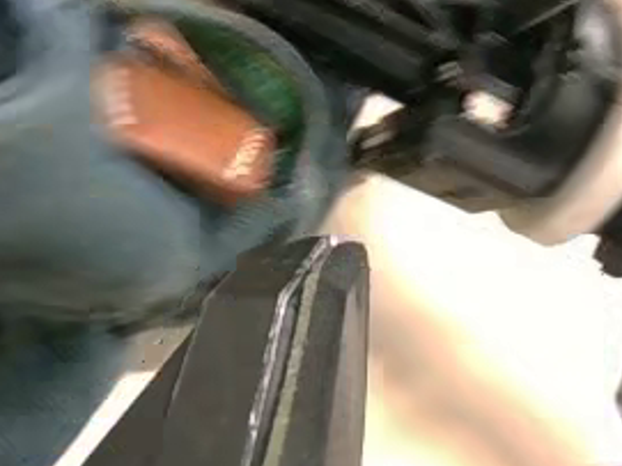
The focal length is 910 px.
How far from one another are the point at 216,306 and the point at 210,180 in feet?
0.271

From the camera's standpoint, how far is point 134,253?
139 mm

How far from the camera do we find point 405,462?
8.47 inches

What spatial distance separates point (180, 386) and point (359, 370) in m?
0.021

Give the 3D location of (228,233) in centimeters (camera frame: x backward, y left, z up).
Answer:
(-16.3, 1.4, 0.0)

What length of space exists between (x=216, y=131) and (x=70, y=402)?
0.163ft

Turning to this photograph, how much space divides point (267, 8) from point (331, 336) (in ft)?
0.420

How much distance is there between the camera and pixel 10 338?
0.141m

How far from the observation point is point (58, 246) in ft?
0.424

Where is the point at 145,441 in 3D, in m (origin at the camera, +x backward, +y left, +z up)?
(-0.064, 0.011, -0.014)

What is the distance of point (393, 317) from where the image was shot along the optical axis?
0.227m

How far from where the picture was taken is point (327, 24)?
191 mm

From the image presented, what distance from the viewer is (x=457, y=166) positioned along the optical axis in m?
0.200

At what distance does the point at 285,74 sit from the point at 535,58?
64 mm

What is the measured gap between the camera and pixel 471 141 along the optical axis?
0.196m

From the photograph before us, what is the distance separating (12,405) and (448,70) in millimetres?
108

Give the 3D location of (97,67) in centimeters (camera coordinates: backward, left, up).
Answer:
(-14.3, 3.2, 2.5)

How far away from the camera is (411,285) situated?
0.237 meters
